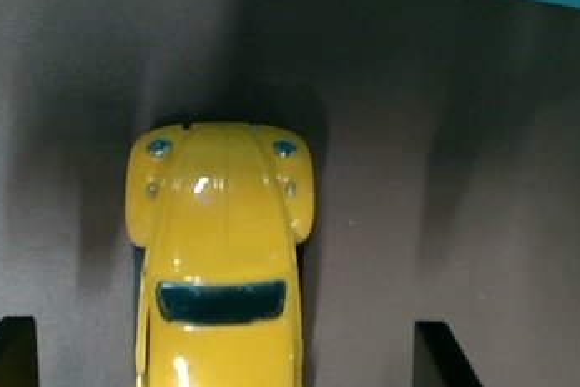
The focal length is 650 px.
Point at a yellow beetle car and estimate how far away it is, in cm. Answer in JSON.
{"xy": [220, 191], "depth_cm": 15.2}
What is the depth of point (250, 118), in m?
0.18
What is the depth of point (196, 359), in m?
0.15
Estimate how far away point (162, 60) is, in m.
0.17
